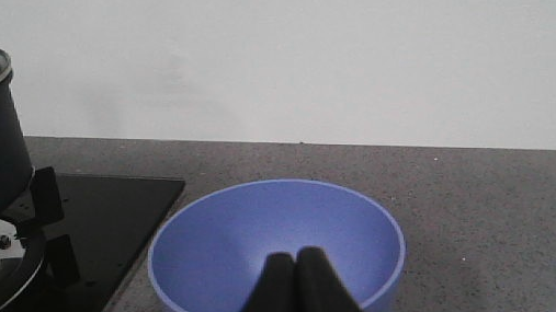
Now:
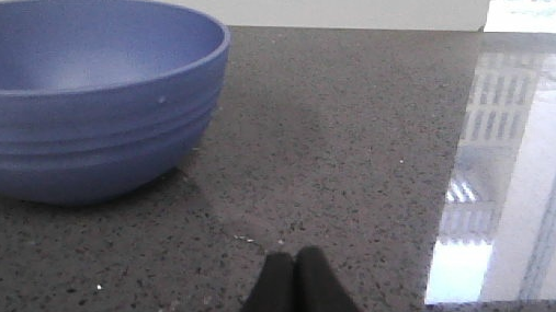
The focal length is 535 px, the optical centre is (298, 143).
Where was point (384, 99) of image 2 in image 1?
[544, 254]
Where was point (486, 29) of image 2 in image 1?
out of view
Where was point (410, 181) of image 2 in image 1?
out of view
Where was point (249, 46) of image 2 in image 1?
[408, 176]
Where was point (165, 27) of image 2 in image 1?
[345, 209]
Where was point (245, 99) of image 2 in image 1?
[407, 249]
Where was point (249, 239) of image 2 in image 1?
out of view
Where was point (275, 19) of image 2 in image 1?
[431, 140]
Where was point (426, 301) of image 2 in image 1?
out of view
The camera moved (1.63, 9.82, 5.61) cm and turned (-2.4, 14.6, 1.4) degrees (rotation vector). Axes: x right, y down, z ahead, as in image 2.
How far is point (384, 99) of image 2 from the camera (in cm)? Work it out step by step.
In image 1: (544, 254)
Lens distortion: small
With the camera's turn undone = (544, 254) rotated by (2.4, -14.6, -1.4) degrees = (394, 219)
Parallax in y = 219 - 99 = 120 px
Pixels from centre = 219 - 143 = 76 px
Depth = (focal length * move down - pixels from centre * move ahead) / parallax = (535 * 9.82 - 76 * 5.61) / 120 = (5253.7 - 426.36) / 120 = 4827.34 / 120 = 40.2 cm
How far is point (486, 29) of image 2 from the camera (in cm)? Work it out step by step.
In image 1: out of view, so can't triangulate
Depth by eye ≈ 58.7 cm
